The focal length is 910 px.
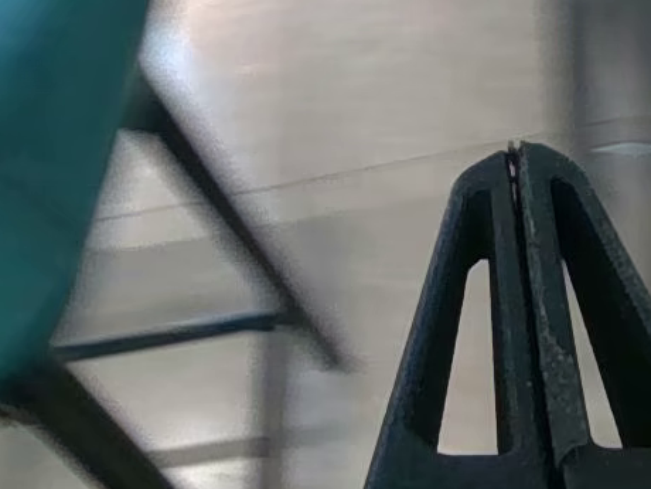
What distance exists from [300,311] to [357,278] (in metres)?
0.207

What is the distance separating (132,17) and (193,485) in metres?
0.608

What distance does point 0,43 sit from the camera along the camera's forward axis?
0.497 metres

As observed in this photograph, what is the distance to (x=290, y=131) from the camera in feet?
4.514

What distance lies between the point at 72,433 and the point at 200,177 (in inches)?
11.43

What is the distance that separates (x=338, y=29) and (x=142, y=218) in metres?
0.466

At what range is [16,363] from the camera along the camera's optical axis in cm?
47.7

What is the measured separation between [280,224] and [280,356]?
0.215 m

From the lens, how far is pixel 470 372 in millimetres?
1029

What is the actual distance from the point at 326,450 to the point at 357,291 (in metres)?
0.216

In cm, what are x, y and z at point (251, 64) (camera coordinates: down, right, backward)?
(-29.7, -11.8, -150.6)

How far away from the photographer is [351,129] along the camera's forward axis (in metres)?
1.342

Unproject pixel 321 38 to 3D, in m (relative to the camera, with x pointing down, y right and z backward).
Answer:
(-0.342, -0.003, -1.507)

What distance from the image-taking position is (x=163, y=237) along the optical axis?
1294 mm

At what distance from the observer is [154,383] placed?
1.133 meters

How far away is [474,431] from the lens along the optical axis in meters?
0.983

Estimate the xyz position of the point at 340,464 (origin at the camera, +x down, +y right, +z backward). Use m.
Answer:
(0.237, 0.019, -0.998)

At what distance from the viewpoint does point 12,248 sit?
1.428ft
